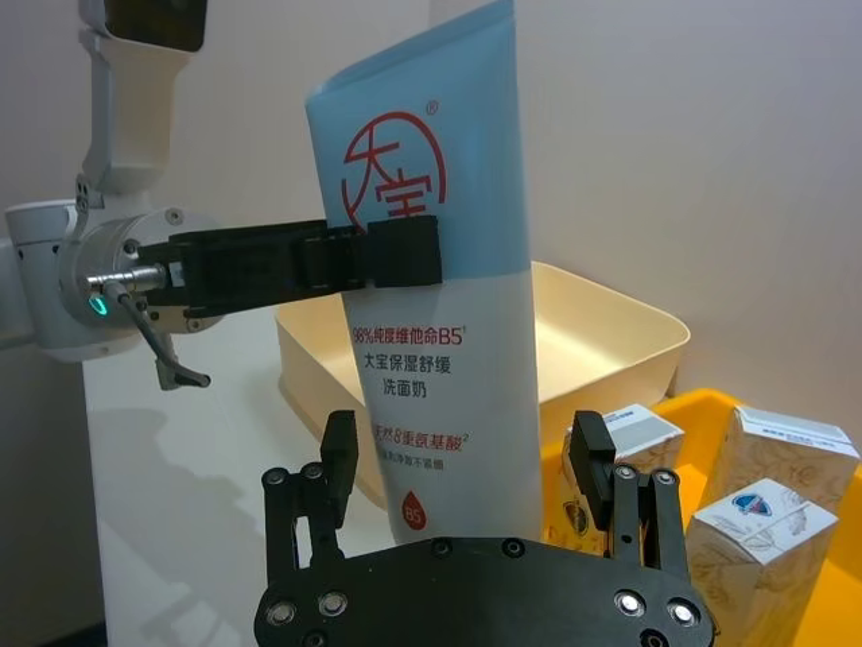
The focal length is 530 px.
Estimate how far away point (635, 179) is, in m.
0.535
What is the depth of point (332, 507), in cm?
14.1
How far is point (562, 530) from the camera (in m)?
0.315
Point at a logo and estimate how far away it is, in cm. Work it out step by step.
Position in the image: (393, 158)
Edge pixels: (377, 118), (402, 216)
Apparent size = √((402 - 377)² + (216 - 118)²) = 101 px
Physical size ≈ 2.4 cm
Distance from the camera = focal length · physical size / apparent size = 530 · 2.4 / 101 = 12.6 cm
